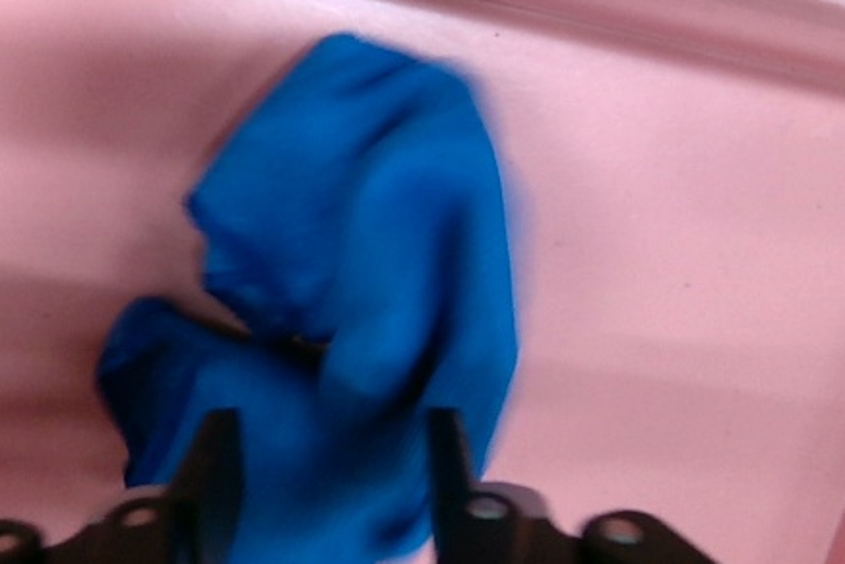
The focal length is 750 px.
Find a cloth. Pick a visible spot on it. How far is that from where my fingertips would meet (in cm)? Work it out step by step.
Where the fingertips would meet: pixel (331, 448), depth ≈ 16.4 cm
Cloth: pixel (328, 435), depth ≈ 16.3 cm
Forward = object depth − fingertip depth = 16.3 − 16.4 = -0.1 cm
Right of the fingertips ≈ -0.1 cm
Down from the fingertips ≈ -0.3 cm
Distance = √(forward² + right² + down²) = √((-0.1)² + (-0.1)² + (-0.3)²) = 0.3 cm
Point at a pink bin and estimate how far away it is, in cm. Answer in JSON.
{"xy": [687, 270], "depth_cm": 22.1}
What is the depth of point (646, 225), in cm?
21.6
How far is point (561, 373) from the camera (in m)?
0.23
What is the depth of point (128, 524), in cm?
11.3
